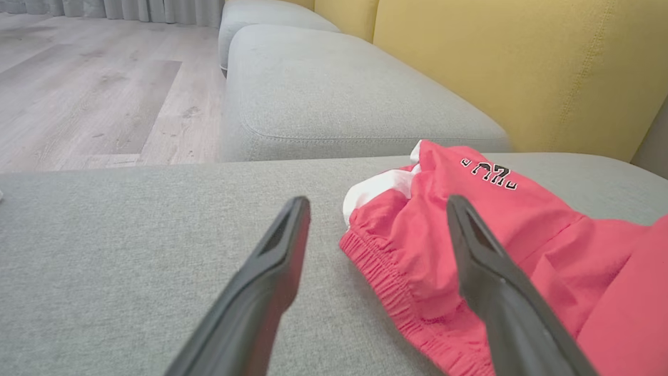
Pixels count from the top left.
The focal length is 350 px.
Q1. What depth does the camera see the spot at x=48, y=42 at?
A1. 2154 mm

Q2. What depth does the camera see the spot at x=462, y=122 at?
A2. 670 mm

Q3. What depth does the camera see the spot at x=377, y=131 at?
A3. 605 mm

